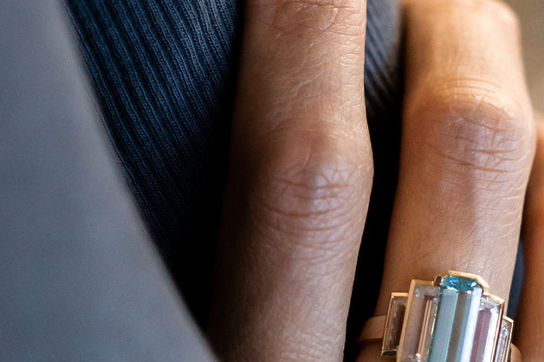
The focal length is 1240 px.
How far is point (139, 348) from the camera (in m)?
0.119
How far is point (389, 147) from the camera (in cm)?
18.1
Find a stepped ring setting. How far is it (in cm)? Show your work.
Position in the image: (449, 332)
Endpoints: (366, 320), (519, 352)
Span in the image = sqrt((519 - 366)^2 + (352 - 320)^2) = 156 px
Physical span ≈ 2.1 cm
Distance = focal length * physical span / span in the image = 1240 * 2.1 / 156 = 16.7 cm
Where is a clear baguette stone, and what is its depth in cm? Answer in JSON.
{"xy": [416, 323], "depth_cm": 16.4}
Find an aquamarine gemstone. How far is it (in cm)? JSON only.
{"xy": [453, 329], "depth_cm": 16.4}
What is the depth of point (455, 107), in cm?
17.3
